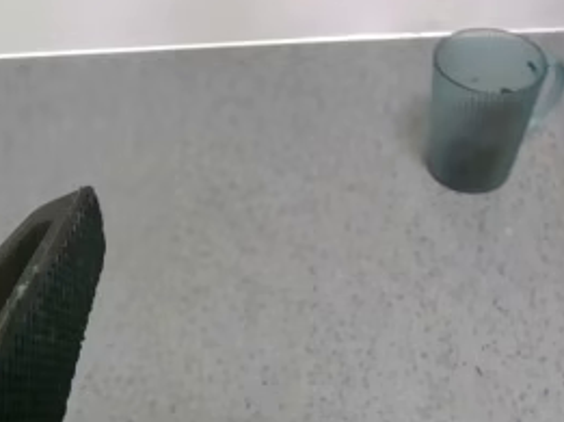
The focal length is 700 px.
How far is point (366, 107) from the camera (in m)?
0.658
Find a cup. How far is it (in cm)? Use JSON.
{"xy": [493, 66], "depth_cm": 55.6}
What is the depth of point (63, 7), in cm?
68.8
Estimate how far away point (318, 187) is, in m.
0.590
